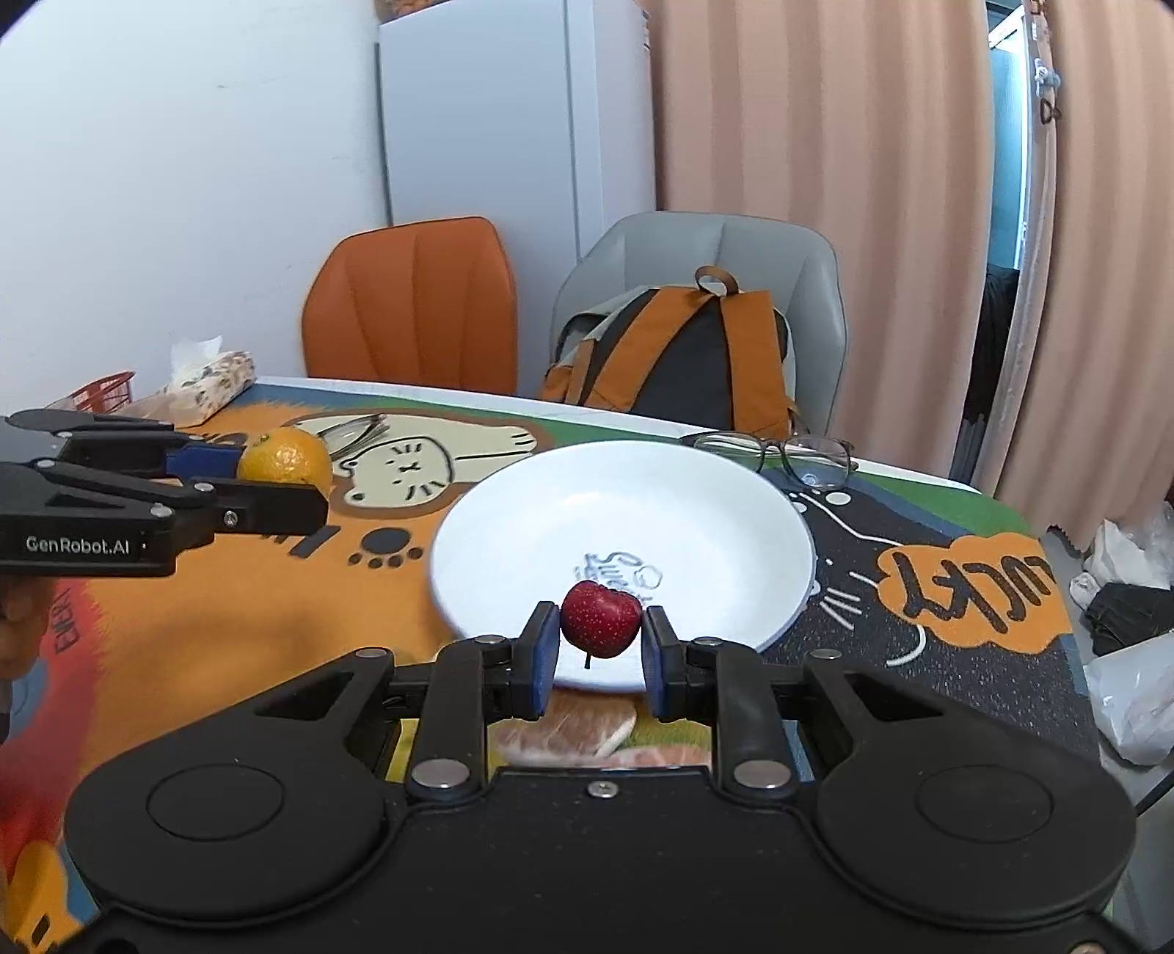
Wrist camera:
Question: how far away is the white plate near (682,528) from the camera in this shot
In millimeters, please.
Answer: 341mm

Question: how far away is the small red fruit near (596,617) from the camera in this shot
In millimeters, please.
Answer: 137mm

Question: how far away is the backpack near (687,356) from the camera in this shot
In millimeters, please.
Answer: 706mm

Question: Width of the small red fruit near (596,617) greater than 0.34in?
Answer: yes

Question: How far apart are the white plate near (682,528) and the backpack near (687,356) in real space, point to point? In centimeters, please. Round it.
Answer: 42cm

